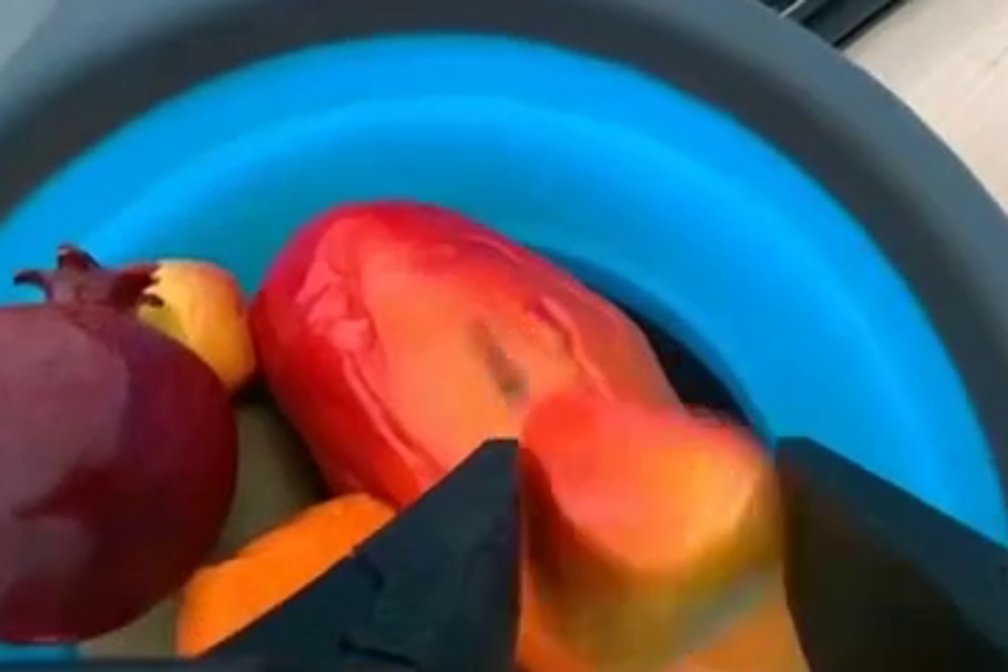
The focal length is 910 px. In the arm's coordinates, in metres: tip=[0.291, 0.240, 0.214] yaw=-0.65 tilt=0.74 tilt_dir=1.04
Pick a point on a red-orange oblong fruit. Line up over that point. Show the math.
Red-orange oblong fruit: at (497, 401)
Where the gripper would land: (642, 469)
Gap right in the picture ≈ -0.022 m
Gap up in the picture ≈ 0.014 m
Picture right, in the arm's axes = (cos(yaw), sin(yaw)) = (cos(-0.65), sin(-0.65)) = (0.796, -0.605)
Picture up, in the arm's axes = (-sin(yaw), cos(yaw)) = (0.605, 0.796)
Move = gap right × picture right + gap up × picture up = -0.022 × (0.796, -0.605) + 0.014 × (0.605, 0.796) = (-0.009, 0.024) m
Goal = tip + move = (0.291, 0.240) + (-0.009, 0.024) = (0.282, 0.264) m
Length of the move = √((-0.009)² + 0.024²) = 0.026 m
Lined up to begin with (within 0.02 m)? 0.026 ≥ 0.02, so no
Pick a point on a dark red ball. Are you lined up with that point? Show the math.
Dark red ball: at (49, 471)
Where the gripper would land: (642, 469)
Gap right in the picture ≈ -0.075 m
Gap up in the picture ≈ 0.001 m
Picture right, in the arm's axes = (cos(yaw), sin(yaw)) = (cos(-0.65), sin(-0.65)) = (0.796, -0.605)
Picture up, in the arm's axes = (-sin(yaw), cos(yaw)) = (0.605, 0.796)
Move = gap right × picture right + gap up × picture up = -0.075 × (0.796, -0.605) + 0.001 × (0.605, 0.796) = (-0.059, 0.046) m
Goal = tip + move = (0.291, 0.240) + (-0.059, 0.046) = (0.232, 0.286) m
Length of the move = √((-0.059)² + 0.046²) = 0.075 m
Lined up (within 0.02 m)? 0.075 ≥ 0.02, so no
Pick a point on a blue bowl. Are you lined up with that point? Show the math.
Blue bowl: at (889, 219)
Where the gripper would land: (642, 469)
Gap right in the picture ≈ 0.035 m
Gap up in the picture ≈ 0.035 m
Picture right, in the arm's axes = (cos(yaw), sin(yaw)) = (cos(-0.65), sin(-0.65)) = (0.796, -0.605)
Picture up, in the arm's axes = (-sin(yaw), cos(yaw)) = (0.605, 0.796)
Move = gap right × picture right + gap up × picture up = 0.035 × (0.796, -0.605) + 0.035 × (0.605, 0.796) = (0.049, 0.007) m
Goal = tip + move = (0.291, 0.240) + (0.049, 0.007) = (0.340, 0.247) m
Length of the move = √(0.049² + 0.007²) = 0.049 m
Lined up (within 0.02 m)? 0.049 ≥ 0.02, so no
